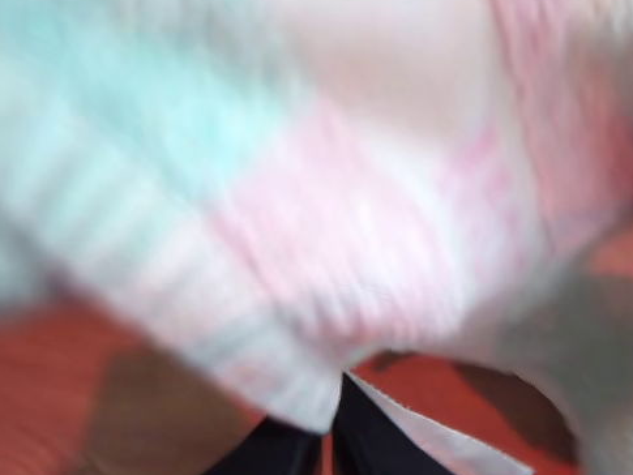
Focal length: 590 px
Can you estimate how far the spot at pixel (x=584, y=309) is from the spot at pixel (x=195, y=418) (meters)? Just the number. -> 0.175
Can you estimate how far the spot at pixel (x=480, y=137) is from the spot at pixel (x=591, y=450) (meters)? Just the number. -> 0.099
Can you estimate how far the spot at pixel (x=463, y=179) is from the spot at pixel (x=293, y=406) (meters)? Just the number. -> 0.112
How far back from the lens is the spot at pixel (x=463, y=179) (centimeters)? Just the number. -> 18.9
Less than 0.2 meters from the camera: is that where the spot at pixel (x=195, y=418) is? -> No.
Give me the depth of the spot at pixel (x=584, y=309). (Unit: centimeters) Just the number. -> 18.0
